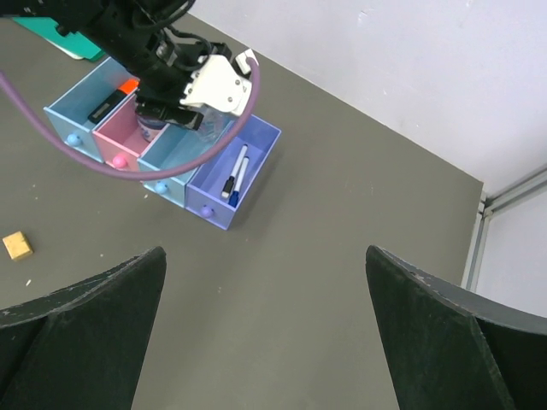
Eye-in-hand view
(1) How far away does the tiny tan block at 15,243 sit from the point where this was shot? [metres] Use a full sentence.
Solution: Along the camera's viewing axis, the tiny tan block at 15,243 is 0.431 m out.
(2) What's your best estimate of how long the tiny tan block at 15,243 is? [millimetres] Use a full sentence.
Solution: Judging from the image, the tiny tan block at 15,243 is about 35 mm long.
